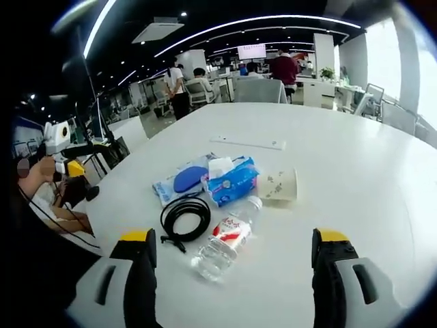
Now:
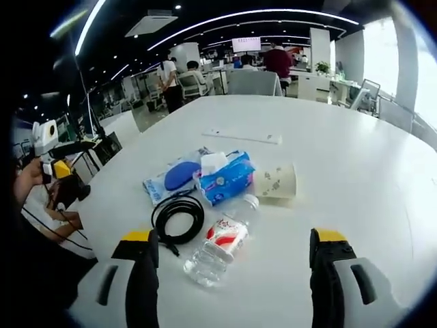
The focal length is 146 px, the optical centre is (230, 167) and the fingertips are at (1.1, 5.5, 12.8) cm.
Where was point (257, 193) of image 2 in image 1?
[260, 195]
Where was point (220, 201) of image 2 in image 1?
[226, 202]
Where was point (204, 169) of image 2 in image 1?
[211, 173]
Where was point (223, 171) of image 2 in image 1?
[229, 175]
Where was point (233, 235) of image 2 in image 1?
[237, 232]
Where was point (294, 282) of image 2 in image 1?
[296, 279]
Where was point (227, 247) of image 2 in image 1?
[231, 243]
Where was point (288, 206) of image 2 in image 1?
[290, 207]
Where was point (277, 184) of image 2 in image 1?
[279, 186]
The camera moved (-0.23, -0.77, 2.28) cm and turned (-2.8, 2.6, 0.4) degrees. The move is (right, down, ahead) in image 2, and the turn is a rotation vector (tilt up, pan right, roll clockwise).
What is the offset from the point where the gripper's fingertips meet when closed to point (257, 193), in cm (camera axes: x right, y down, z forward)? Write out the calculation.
Match in image 1: (260, 195)
Lens distortion: small
Corrected for the turn = (260, 195) rotated by (2.8, -2.6, -0.4) degrees = (253, 187)
Disparity in y = 187 - 193 = -6 px, too small to triangulate
Depth ≈ 28.6 cm
Right of the camera ≈ 5.4 cm
Down from the camera ≈ 5.3 cm
From the fingertips = (right, down, depth) - fingertips = (5.4, 5.3, 28.6) - (1.1, 5.5, 12.8) = (4.3, -0.2, 15.8) cm
Would the fingertips close on that exact spot? no
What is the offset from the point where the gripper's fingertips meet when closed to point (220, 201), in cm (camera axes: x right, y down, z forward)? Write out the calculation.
Match in image 1: (226, 202)
Lens distortion: small
Corrected for the turn = (226, 202) rotated by (2.8, -2.6, -0.4) degrees = (220, 195)
Disparity in y = 195 - 201 = -6 px, too small to triangulate
Depth ≈ 30.7 cm
Right of the camera ≈ -2.0 cm
Down from the camera ≈ 7.3 cm
From the fingertips = (right, down, depth) - fingertips = (-2.0, 7.3, 30.7) - (1.1, 5.5, 12.8) = (-3.1, 1.8, 17.9) cm
Would the fingertips close on that exact spot? no
